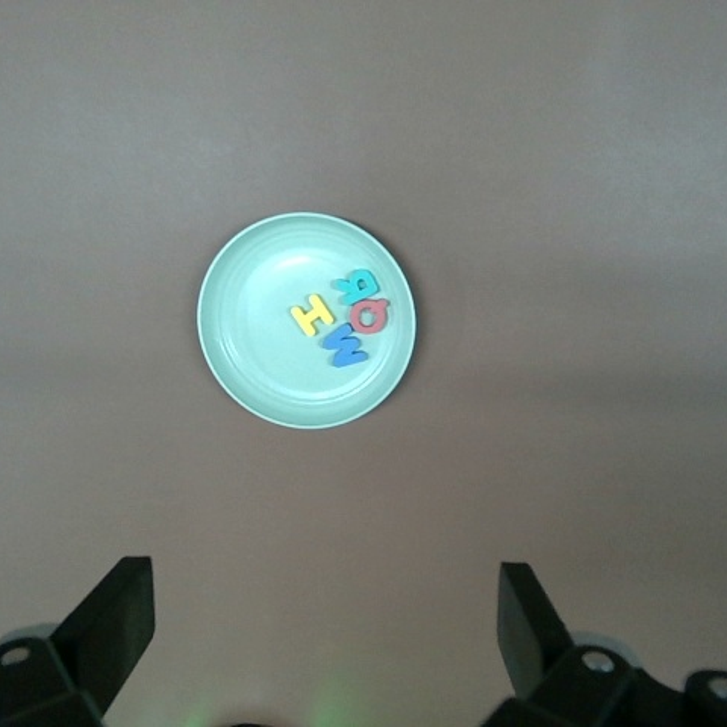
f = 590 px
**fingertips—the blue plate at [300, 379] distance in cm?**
41.1 cm.

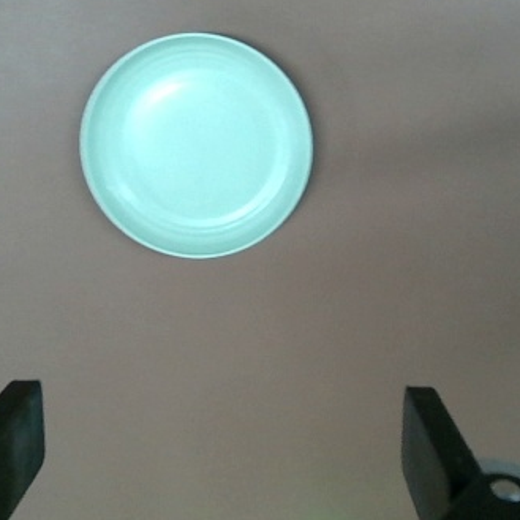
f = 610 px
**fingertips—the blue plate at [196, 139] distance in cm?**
40.6 cm.

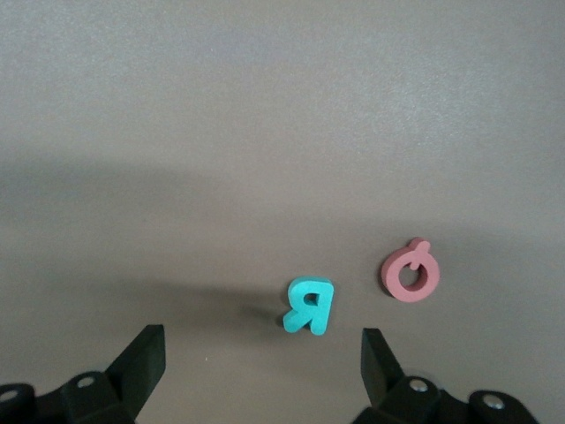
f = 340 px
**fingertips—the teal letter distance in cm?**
4.4 cm.

